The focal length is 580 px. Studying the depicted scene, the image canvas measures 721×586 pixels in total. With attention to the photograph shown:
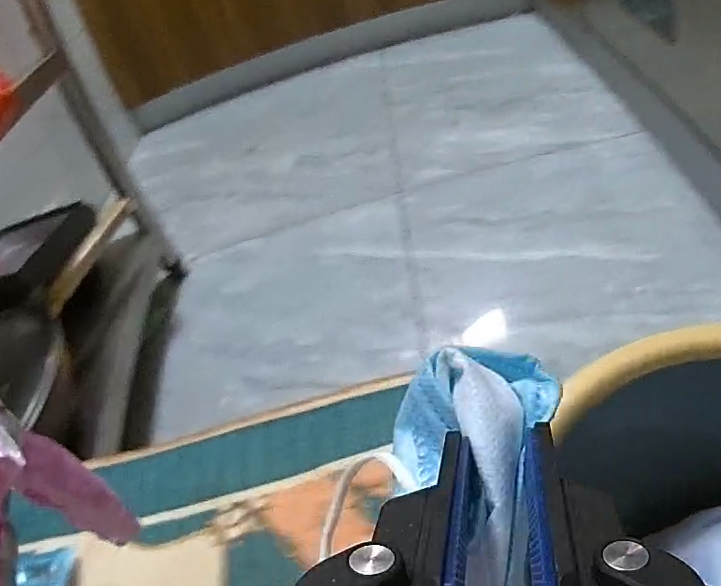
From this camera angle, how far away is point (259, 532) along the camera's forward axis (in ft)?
1.135

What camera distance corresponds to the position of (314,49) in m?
1.512

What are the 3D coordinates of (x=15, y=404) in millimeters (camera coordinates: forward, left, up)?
(547, 391, -115)

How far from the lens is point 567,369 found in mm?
623

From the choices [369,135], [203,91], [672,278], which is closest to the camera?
[672,278]

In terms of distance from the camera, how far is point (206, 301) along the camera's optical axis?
94.7 cm

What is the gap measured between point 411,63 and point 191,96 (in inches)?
26.41

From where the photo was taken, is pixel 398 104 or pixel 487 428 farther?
pixel 398 104

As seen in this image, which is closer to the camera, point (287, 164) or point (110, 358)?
point (110, 358)

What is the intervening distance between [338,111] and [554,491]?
1.296 meters

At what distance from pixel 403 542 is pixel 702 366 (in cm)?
28.9

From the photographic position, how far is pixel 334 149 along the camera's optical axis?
1167 millimetres

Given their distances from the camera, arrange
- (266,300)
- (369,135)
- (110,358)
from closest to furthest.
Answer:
(110,358)
(266,300)
(369,135)

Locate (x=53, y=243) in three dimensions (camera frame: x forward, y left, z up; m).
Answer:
(0.766, 0.461, 0.073)

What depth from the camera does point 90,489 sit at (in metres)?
0.186

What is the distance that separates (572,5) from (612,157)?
1.434ft

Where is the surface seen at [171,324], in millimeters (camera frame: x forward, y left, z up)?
(937, 322, -51)

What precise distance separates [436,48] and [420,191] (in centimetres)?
65.5

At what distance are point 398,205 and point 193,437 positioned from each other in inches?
24.39

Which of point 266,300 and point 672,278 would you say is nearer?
point 672,278

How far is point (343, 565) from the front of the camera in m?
0.079

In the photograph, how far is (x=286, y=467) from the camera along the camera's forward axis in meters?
0.371

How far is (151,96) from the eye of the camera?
1588 mm
